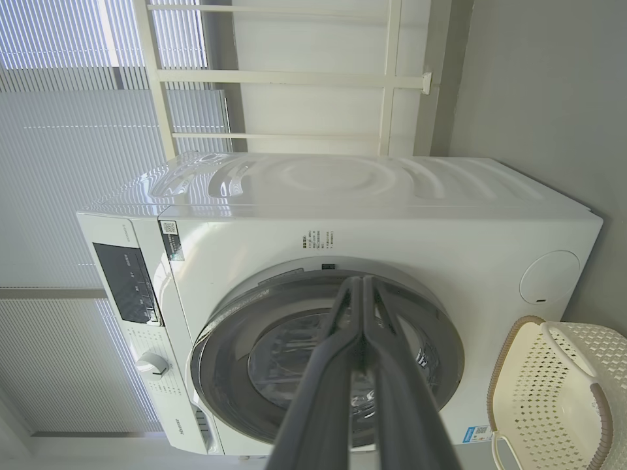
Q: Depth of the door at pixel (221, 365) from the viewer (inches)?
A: around 21 in
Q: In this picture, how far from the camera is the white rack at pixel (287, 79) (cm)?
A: around 108 cm
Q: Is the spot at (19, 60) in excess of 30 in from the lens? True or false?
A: true
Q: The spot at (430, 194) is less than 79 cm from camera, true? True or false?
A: true
